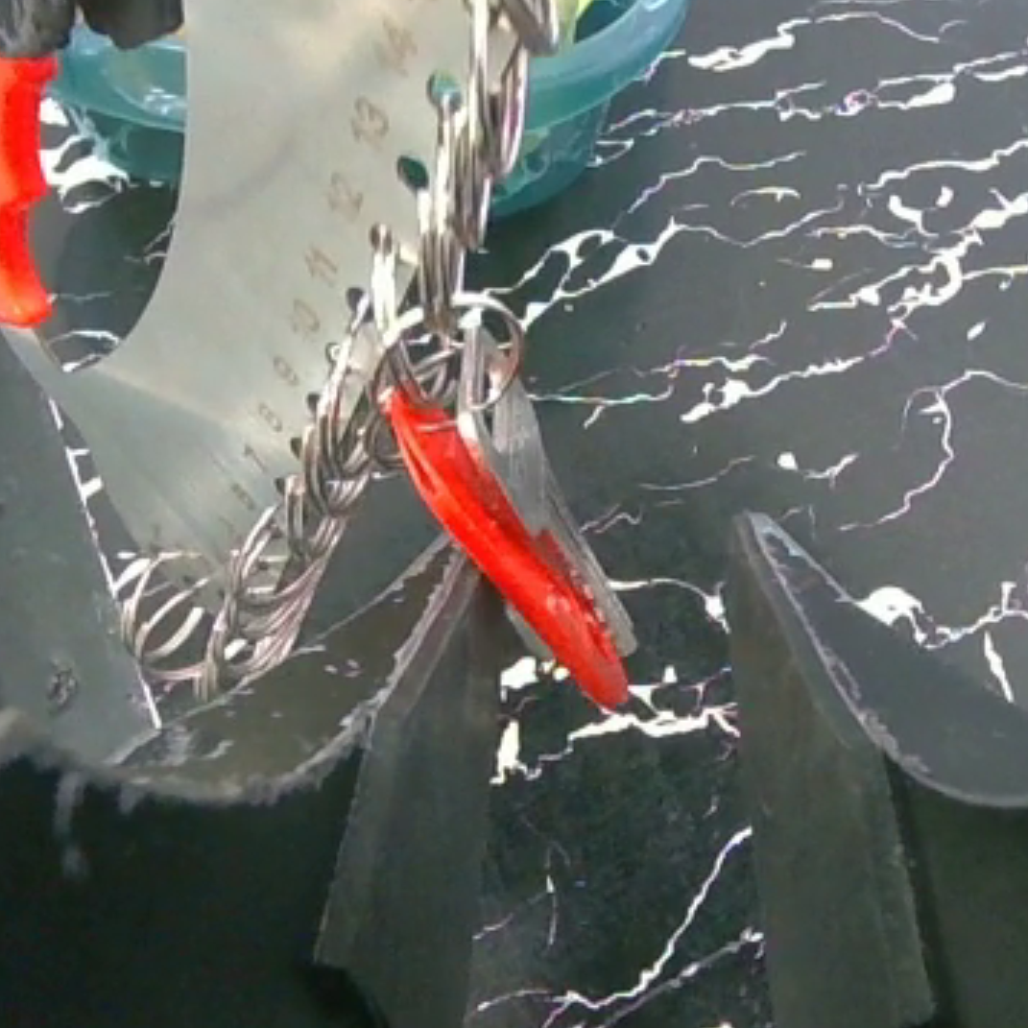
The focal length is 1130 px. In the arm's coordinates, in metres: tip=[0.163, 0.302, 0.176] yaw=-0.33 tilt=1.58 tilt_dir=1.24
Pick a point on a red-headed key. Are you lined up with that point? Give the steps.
Red-headed key: at (516, 525)
Spot straight below the gripper: (566, 906)
Error right in the image ≈ -0.013 m
Error up in the image ≈ -0.008 m (as if seen from straight overhead; perspective puts the point's pixel above the landing spot)
Image right, in the arm's axes = (cos(yaw), sin(yaw)) = (cos(-0.33), sin(-0.33)) = (0.946, -0.324)
Image up, in the arm's axes = (-sin(yaw), cos(yaw)) = (0.324, 0.946)
Move = error right × image right + error up × image up = -0.013 × (0.946, -0.324) + (-0.008) × (0.324, 0.946) = (-0.015, -0.003) m
Target = tip + move = (0.163, 0.302) + (-0.015, -0.003) = (0.148, 0.299) m
Distance to move = √((-0.015)² + (-0.003)²) = 0.015 m
Lined up (within 0.02 m)? 0.015 < 0.02, so yes
